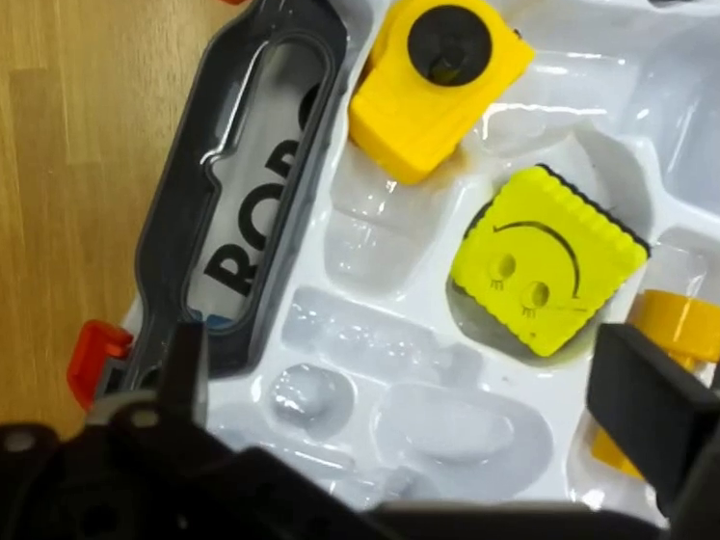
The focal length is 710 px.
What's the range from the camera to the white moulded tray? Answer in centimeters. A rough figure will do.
Approx. 26 centimeters

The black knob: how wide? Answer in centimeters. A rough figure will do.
Approx. 3 centimeters

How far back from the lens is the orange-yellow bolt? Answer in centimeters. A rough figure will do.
Approx. 25 centimeters

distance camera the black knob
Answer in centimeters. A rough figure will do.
Approx. 25 centimeters

